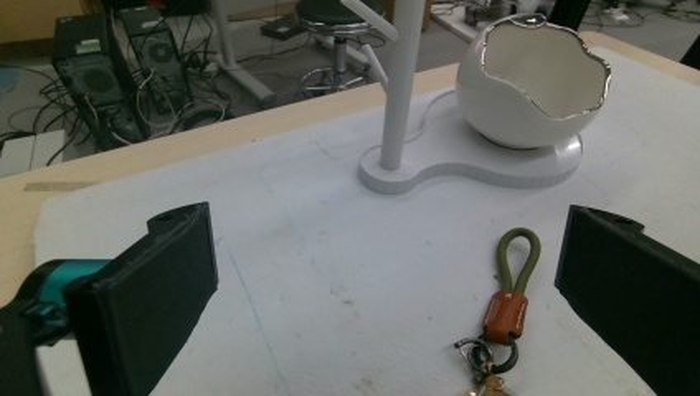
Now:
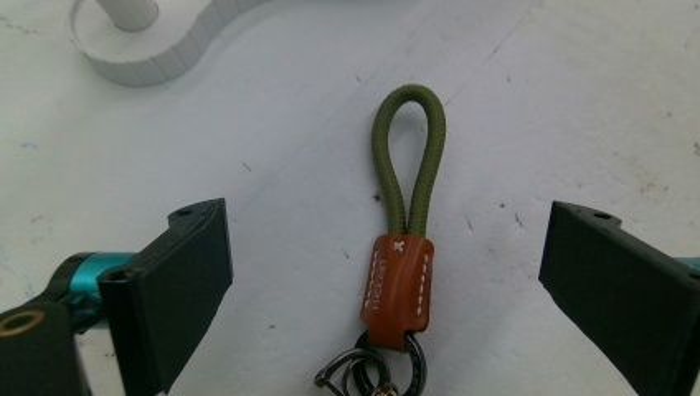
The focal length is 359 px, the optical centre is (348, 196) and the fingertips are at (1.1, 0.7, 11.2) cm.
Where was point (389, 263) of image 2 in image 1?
[502, 302]
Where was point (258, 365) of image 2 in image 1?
[420, 333]
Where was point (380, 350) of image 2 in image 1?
[489, 348]
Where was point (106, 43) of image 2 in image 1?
[375, 171]
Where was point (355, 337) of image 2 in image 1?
[477, 335]
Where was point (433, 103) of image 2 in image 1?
[535, 238]
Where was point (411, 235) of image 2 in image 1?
[516, 292]
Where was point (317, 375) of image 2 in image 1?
[455, 343]
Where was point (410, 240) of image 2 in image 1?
[515, 294]
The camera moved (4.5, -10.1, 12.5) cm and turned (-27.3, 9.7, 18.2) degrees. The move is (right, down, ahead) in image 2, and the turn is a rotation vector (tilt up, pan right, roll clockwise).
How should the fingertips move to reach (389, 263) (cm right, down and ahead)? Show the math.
In image 1: (502, 302)
Lens distortion: small
Corrected for the turn = (502, 302) rotated by (27.3, -9.7, -18.2) degrees = (432, 87)
Disparity in y = 87 - 263 = -176 px
Pixels from centre = 87 - 196 = -109 px
Depth = (focal length * move down - pixels from centre * move ahead) / disparity = (359 * (-10.1) - (-109) * 12.5) / (-176) = (-3625.9 - (-1362.5)) / (-176) = -2263.4 / (-176) = 12.9 cm
Right of the camera = (x - centre x) * depth / focal length = (389 - 348) * 12.9 / 359 = 1.5 cm
Down from the camera = (y - centre y) * depth / focal length = (263 - 196) * 12.9 / 359 = 2.4 cm
Offset = (right, down, depth) - fingertips = (1.5, 2.4, 12.9) - (1.1, 0.7, 11.2) = (0.4, 1.7, 1.7) cm
Would the fingertips close on that exact spot? no
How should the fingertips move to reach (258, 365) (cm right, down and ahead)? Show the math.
In image 1: (420, 333)
Lens distortion: small
Corrected for the turn = (420, 333) rotated by (27.3, -9.7, -18.2) degrees = (366, 139)
Disparity in y = 139 - 365 = -226 px
Pixels from centre = 139 - 196 = -57 px
Depth = (focal length * move down - pixels from centre * move ahead) / disparity = (359 * (-10.1) - (-57) * 12.5) / (-226) = (-3625.9 - (-712.5)) / (-226) = -2913.4 / (-226) = 12.9 cm
Right of the camera = (x - centre x) * depth / focal length = (258 - 348) * 12.9 / 359 = -3.2 cm
Down from the camera = (y - centre y) * depth / focal length = (365 - 196) * 12.9 / 359 = 6.1 cm
Offset = (right, down, depth) - fingertips = (-3.2, 6.1, 12.9) - (1.1, 0.7, 11.2) = (-4.3, 5.4, 1.7) cm
Would the fingertips close on that exact spot? no
